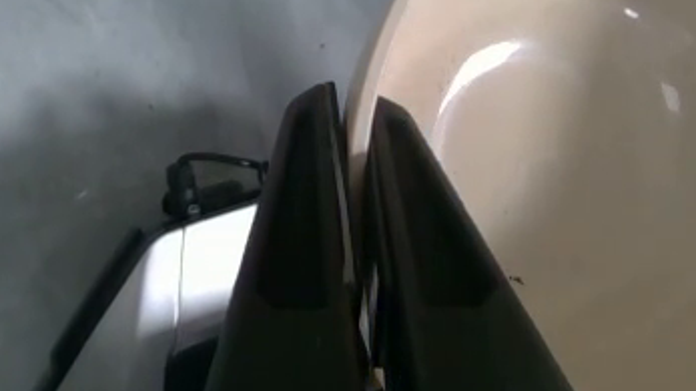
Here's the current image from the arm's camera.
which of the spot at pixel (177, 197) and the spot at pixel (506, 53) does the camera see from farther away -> The spot at pixel (177, 197).
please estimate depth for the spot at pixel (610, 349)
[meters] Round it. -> 0.18 m.
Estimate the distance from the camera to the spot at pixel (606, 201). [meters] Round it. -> 0.19 m.
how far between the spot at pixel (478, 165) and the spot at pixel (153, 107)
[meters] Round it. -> 0.61 m.
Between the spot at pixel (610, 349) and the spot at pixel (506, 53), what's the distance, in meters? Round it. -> 0.08 m.
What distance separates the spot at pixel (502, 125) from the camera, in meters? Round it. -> 0.18 m.
